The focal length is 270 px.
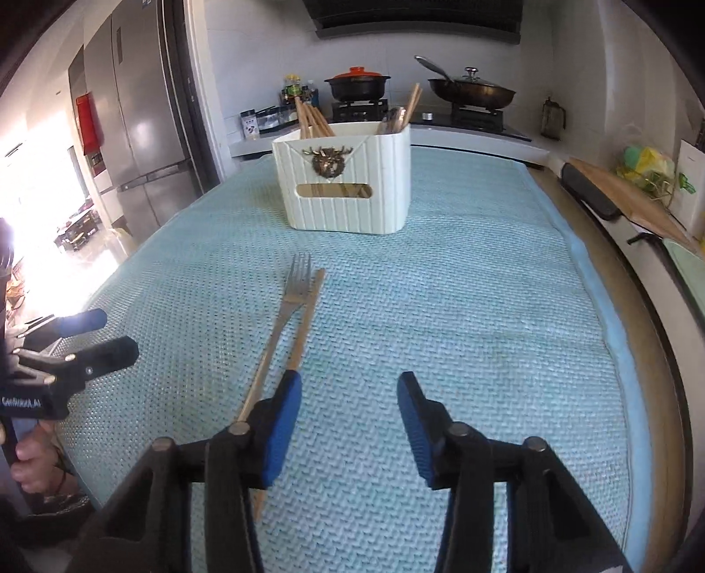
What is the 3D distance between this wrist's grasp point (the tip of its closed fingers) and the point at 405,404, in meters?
0.04

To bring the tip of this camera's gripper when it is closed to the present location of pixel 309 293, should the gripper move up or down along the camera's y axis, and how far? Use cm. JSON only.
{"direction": "up", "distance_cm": 4.7}

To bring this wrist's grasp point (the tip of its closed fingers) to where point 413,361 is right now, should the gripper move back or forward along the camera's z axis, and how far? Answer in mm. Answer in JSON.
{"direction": "forward", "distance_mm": 68}

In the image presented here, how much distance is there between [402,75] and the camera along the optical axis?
2.874 ft

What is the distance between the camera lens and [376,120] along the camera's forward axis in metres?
0.78

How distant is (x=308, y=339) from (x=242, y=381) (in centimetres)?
6.5

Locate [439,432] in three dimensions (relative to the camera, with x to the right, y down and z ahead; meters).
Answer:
(0.028, 0.039, 0.074)

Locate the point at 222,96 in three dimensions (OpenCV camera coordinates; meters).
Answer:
(-0.440, -0.730, 0.659)

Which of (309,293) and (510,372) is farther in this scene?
(309,293)

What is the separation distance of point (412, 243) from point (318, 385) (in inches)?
7.93

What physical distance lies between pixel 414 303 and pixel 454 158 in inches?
20.28

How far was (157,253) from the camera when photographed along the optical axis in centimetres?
38.4

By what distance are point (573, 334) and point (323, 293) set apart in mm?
250

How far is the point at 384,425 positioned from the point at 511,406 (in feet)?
0.31

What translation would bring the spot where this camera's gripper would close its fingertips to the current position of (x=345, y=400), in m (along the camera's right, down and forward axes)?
(-0.003, 0.030, 0.051)

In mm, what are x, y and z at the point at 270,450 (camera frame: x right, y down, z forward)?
(-22, 42, 68)

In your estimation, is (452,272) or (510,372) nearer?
(510,372)

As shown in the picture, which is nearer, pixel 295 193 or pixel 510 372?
pixel 510 372

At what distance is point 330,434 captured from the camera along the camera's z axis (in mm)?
164

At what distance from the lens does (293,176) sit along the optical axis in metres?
0.30

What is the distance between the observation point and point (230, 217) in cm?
42.8

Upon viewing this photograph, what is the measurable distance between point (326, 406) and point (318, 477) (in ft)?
0.17

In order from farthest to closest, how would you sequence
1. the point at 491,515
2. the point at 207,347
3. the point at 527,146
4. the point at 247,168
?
1. the point at 247,168
2. the point at 527,146
3. the point at 207,347
4. the point at 491,515

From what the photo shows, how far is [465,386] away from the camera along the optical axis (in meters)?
0.18

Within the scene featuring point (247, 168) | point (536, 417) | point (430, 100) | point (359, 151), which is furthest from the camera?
point (430, 100)

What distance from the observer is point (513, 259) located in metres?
0.27

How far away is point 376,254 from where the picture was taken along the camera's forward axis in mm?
291
